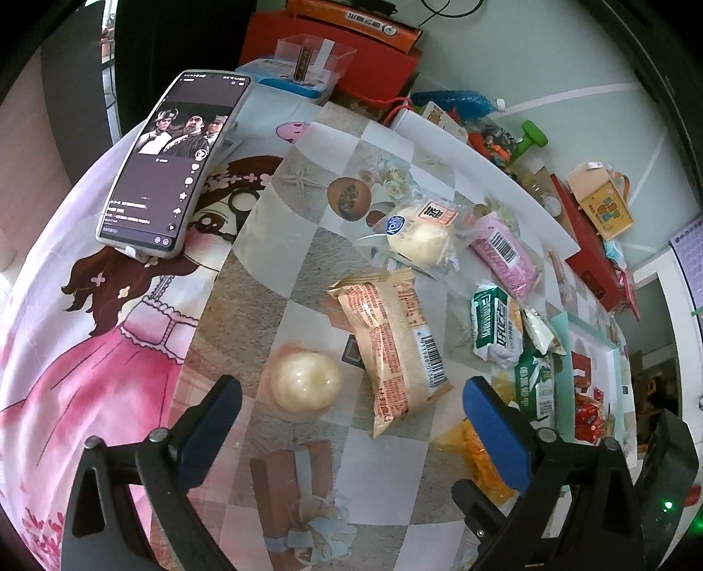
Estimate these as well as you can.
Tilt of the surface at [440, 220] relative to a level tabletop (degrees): 27°
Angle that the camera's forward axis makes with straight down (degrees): 33°
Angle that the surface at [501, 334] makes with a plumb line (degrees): 86°
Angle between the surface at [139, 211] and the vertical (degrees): 70°
